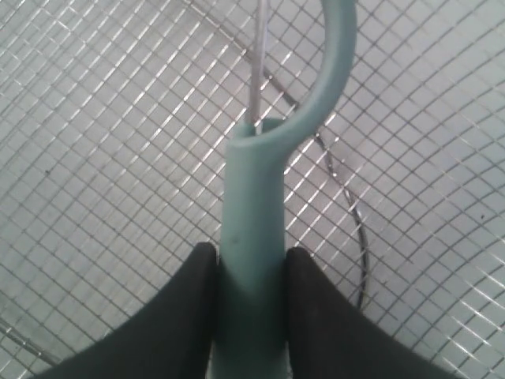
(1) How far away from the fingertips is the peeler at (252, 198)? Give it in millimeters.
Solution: 29
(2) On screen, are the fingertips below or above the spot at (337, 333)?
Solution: above
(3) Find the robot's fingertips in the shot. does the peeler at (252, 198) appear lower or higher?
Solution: higher
